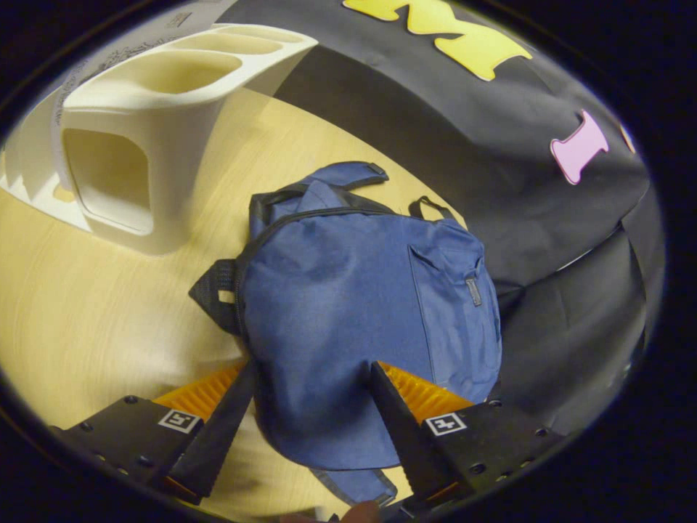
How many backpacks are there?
Just one.
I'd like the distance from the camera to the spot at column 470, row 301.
286 mm
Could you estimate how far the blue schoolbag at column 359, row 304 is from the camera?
180 mm
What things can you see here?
I can see a blue backpack, a cream plastic holder with openings, yellow and pink cut-out letters on a black covering, a light wooden surface, and the gripper's black and orange jaws.
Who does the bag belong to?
I can't tell from the photo who owns it.
